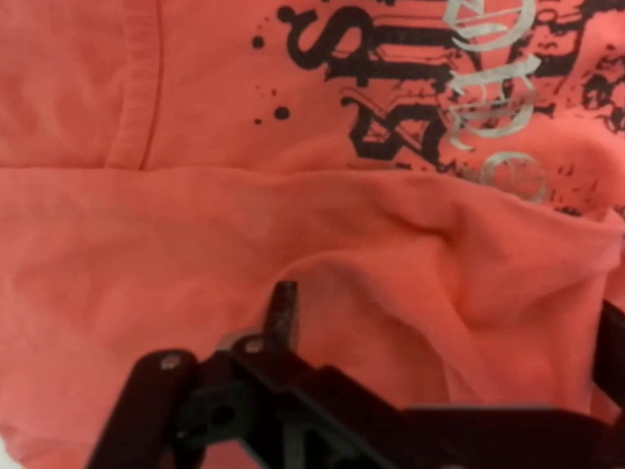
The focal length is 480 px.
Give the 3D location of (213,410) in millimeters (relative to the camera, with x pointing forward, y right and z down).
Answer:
(113, -23, 42)

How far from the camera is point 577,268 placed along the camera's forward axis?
124 mm

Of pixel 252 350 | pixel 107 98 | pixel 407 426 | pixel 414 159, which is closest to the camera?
pixel 407 426

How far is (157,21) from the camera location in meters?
0.16

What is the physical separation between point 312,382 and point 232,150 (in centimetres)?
9.2

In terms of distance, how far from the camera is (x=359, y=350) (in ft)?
0.50

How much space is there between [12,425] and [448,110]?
198 millimetres

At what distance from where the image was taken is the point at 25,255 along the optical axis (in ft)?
0.60

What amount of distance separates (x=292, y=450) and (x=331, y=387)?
17mm

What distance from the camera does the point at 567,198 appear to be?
0.434 ft

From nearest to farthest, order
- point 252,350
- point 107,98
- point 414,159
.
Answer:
point 252,350, point 414,159, point 107,98

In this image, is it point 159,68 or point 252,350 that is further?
point 159,68

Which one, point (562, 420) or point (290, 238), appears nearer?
point (562, 420)

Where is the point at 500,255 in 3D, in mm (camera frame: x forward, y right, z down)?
(129, 52, 6)

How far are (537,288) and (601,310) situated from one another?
20 mm

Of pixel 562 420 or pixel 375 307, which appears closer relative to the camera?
pixel 562 420

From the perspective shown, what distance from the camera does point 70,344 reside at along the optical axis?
7.04 inches

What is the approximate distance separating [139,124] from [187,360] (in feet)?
0.30

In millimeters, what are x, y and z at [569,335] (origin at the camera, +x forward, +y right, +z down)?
(129, 71, 28)

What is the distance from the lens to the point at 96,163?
17.5cm

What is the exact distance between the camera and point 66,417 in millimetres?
182

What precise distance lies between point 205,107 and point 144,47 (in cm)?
2.9

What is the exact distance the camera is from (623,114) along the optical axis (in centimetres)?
12.9
